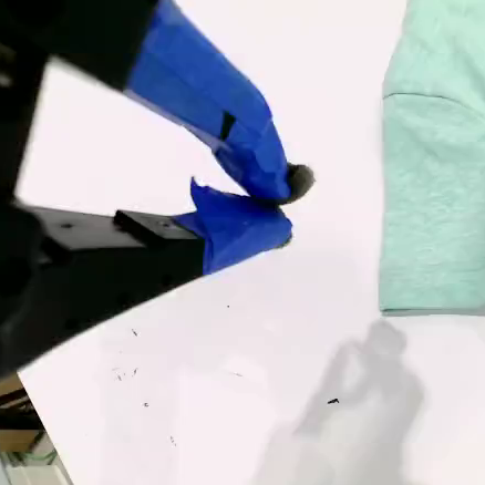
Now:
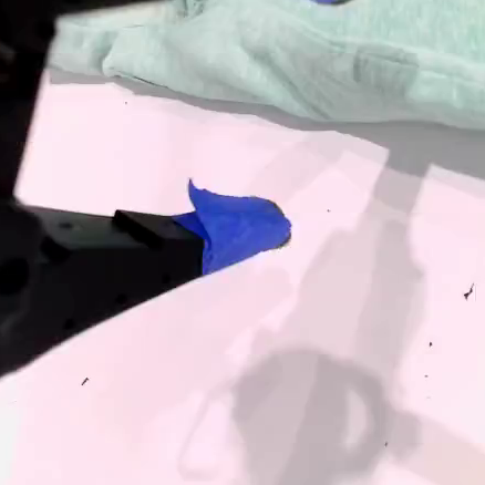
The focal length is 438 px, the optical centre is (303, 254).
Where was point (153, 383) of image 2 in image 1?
[455, 443]
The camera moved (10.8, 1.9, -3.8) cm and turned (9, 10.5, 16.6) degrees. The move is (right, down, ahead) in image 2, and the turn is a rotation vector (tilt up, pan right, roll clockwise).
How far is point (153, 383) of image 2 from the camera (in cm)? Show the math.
In image 1: (455, 443)
Lens distortion: small
Without the rotation = (455, 443) rotated by (-9, -10.5, -16.6) degrees = (436, 474)
Disparity in x = 436 - 153 = 283 px
Pixels from centre = 436 - 303 = 133 px
Depth = (focal length * move right - pixels from centre * move ahead) / disparity = (438 * 10.8 - 133 * (-3.8)) / 283 = (4730.4 - (-505.4)) / 283 = 5235.8 / 283 = 18.5 cm
